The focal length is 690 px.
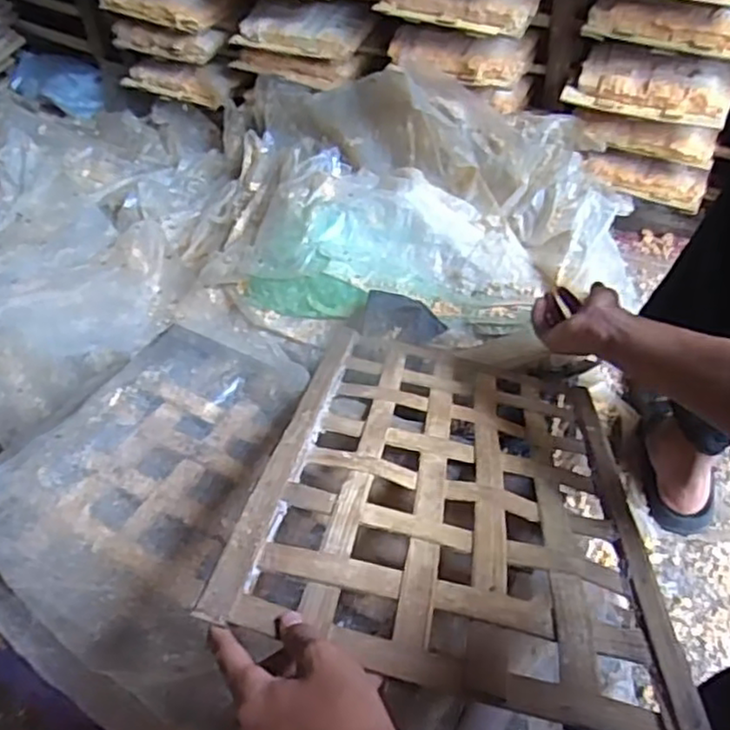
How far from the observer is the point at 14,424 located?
0.965 metres

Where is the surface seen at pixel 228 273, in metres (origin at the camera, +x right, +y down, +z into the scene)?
(-0.204, -0.137, 1.038)

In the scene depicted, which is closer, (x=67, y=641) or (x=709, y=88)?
(x=67, y=641)

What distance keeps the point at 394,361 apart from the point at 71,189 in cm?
77.7

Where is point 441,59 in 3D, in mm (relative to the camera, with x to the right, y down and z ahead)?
(119, -471, 1048)

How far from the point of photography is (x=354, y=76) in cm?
116.8

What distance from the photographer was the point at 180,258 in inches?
44.20

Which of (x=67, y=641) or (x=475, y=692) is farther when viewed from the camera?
(x=67, y=641)

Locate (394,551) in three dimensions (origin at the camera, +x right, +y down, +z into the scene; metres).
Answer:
(0.027, 0.170, 0.628)

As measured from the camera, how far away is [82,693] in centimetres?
56.1

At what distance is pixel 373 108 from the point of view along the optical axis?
3.686 feet

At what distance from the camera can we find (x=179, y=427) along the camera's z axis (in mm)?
765

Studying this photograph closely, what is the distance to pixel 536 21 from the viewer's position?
1.006 metres

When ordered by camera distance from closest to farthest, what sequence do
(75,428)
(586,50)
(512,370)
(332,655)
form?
(332,655) → (75,428) → (512,370) → (586,50)

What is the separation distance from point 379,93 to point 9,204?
0.681 metres

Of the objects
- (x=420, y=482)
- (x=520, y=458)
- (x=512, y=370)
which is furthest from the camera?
(x=512, y=370)

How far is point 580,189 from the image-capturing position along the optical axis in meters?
1.033

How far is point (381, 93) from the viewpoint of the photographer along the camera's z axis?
110.5 centimetres

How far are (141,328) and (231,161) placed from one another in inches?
18.01

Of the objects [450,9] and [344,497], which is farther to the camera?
[450,9]

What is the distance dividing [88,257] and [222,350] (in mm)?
434

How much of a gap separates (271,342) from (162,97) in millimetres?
643

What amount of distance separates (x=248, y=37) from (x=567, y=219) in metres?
0.621
